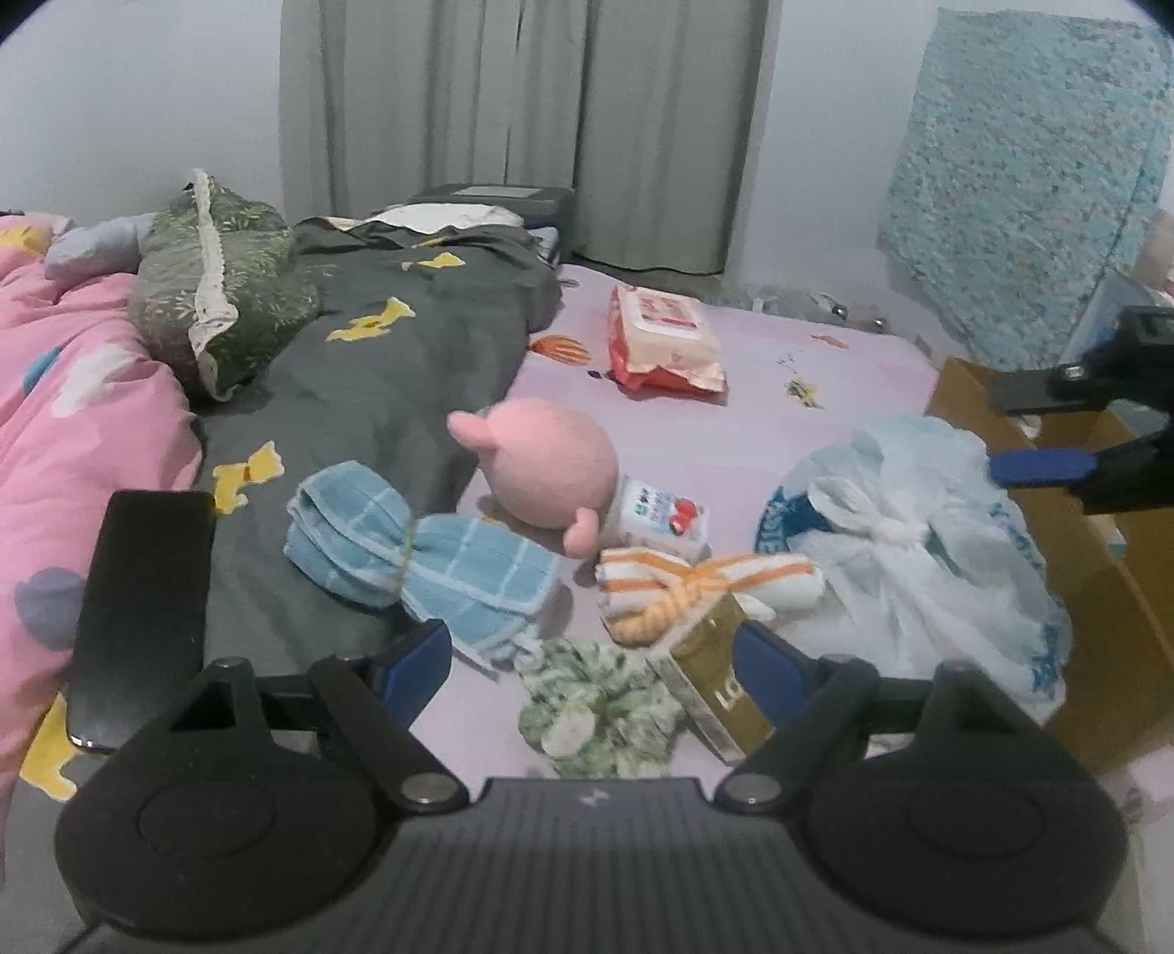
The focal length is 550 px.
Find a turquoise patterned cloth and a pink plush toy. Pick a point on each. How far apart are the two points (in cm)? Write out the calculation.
Turquoise patterned cloth: pixel (996, 249), depth ≈ 114.9 cm
Pink plush toy: pixel (548, 461), depth ≈ 32.2 cm
Offset in the image plane ≈ 140.2 cm
Depth offset = 114.9 − 32.2 = 82.7 cm
Total distance = √(offset in the image plane² + depth offset²) = √(140.2² + 82.7²) = 162.8 cm
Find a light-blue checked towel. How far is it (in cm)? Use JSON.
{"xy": [470, 574], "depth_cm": 28.0}
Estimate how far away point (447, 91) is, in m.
1.852
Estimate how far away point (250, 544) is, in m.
0.256
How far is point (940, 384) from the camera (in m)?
0.442
